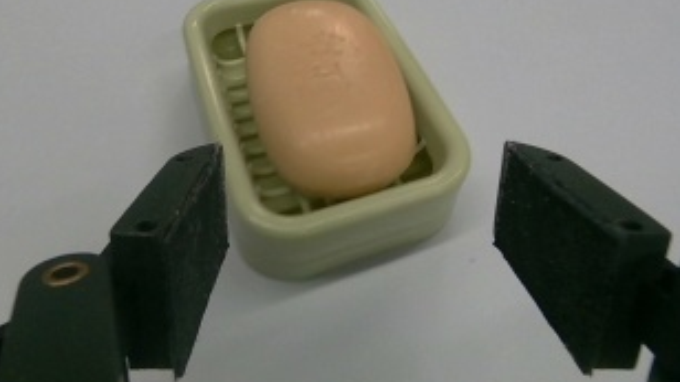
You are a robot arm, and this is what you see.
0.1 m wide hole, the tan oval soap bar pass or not Yes.
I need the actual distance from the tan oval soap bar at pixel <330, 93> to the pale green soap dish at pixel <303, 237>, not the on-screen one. Roughly 0.050 m.
